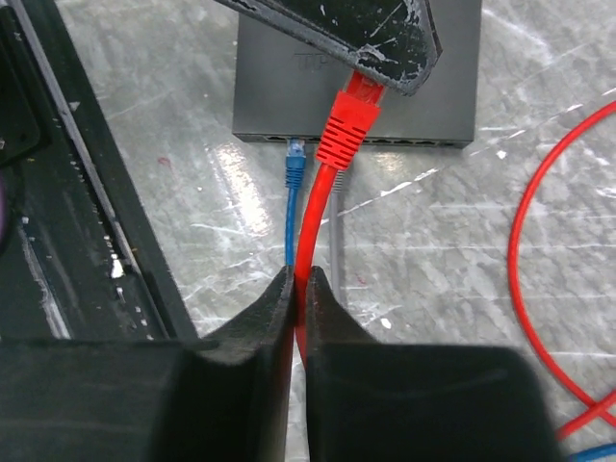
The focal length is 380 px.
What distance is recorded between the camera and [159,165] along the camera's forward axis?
0.290 meters

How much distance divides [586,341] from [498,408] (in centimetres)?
28.9

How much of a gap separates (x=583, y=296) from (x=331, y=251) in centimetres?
17.5

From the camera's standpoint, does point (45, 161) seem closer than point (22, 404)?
No

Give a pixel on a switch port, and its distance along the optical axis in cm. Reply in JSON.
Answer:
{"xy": [404, 141], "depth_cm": 25.4}

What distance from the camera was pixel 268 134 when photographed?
0.836 ft

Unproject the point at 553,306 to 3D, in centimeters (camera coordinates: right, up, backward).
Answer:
(16.4, -5.3, -25.8)

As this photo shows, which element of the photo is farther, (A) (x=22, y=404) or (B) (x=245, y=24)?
(B) (x=245, y=24)

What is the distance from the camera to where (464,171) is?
26.4cm

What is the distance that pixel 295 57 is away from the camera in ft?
0.823

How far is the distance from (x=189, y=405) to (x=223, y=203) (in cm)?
25.8

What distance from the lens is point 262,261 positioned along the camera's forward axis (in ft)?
0.923

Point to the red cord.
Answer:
(310, 226)

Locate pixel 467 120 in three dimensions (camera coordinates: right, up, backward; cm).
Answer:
(9.6, 6.8, -23.8)

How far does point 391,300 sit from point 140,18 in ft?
0.941

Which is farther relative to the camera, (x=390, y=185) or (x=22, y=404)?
(x=390, y=185)

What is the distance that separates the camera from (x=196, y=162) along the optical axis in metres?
0.287

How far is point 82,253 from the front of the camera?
0.973 feet

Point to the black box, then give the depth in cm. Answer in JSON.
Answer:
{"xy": [290, 78], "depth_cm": 25.1}

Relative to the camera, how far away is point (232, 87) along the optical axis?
11.12 inches

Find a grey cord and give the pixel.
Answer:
[336, 242]

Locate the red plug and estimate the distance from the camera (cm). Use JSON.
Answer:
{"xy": [346, 130], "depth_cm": 11.4}
